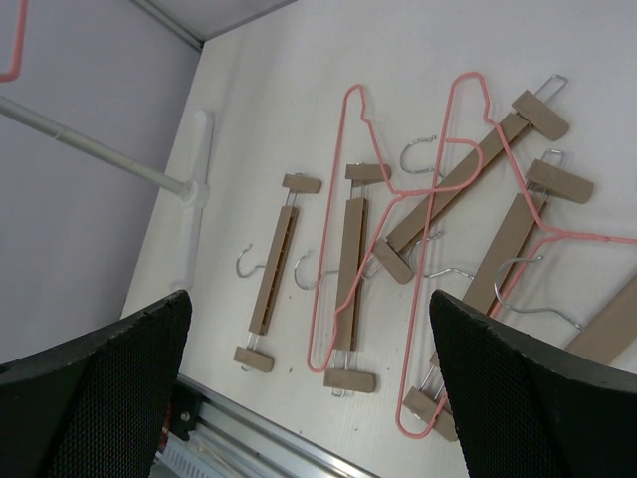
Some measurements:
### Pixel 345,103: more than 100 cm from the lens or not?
no

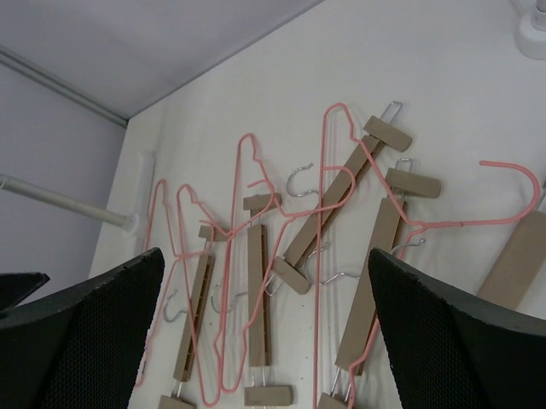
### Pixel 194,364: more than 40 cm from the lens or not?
yes

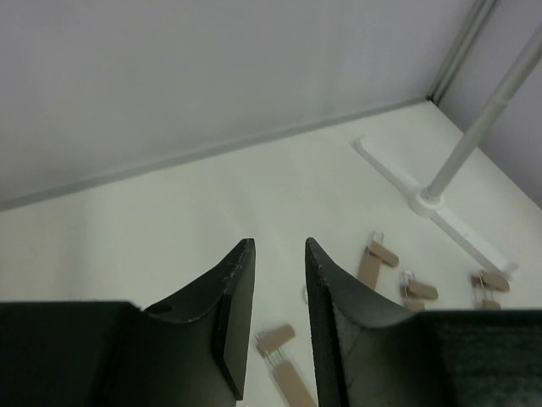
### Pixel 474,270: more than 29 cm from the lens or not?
yes

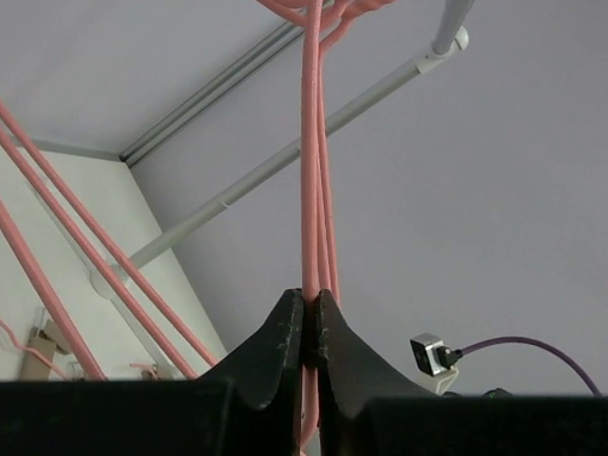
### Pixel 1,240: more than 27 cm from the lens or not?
yes

